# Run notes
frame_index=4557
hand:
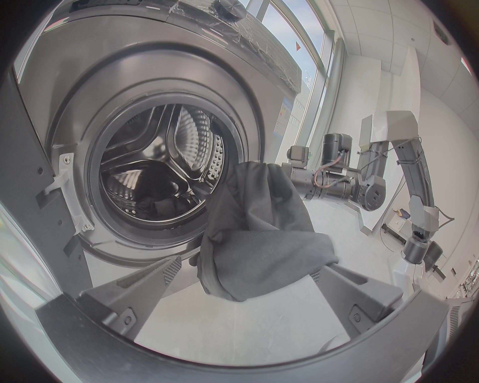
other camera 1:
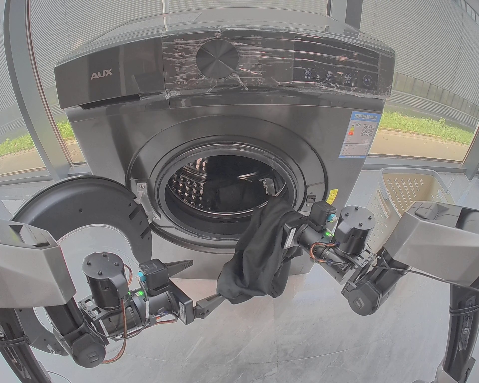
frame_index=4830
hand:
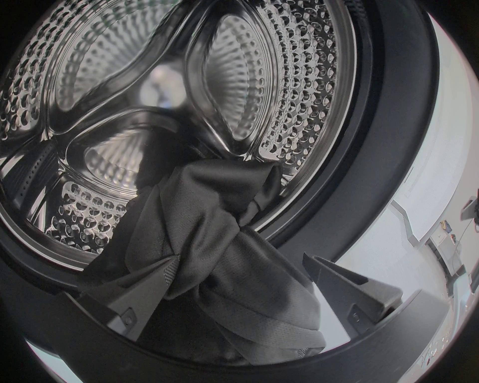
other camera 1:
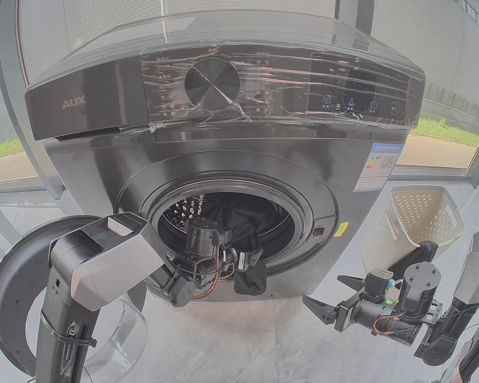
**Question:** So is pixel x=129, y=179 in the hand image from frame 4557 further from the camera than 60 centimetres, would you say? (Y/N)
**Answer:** N

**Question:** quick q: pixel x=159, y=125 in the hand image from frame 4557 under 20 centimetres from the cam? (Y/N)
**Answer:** N

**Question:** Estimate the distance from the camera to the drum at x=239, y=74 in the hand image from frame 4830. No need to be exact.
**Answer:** It's about 22 centimetres away.

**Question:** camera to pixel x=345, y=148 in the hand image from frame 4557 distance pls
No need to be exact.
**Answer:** Approximately 17 centimetres.

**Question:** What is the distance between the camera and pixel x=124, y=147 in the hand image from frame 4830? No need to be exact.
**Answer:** Pixel x=124, y=147 in the hand image from frame 4830 sits about 19 centimetres away.

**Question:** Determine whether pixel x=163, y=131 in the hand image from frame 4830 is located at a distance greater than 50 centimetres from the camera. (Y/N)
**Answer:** N

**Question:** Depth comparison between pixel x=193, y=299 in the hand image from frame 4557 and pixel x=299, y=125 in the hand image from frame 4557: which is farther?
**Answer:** I'd go with pixel x=299, y=125 in the hand image from frame 4557.

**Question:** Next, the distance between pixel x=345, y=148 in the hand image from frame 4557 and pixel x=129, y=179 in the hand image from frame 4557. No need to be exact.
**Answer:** They're about 61 centimetres apart.

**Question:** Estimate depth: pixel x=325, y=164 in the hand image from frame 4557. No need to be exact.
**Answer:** Maybe 20 centimetres.

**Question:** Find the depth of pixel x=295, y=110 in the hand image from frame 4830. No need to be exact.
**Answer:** It's roughly 24 centimetres from the lens.

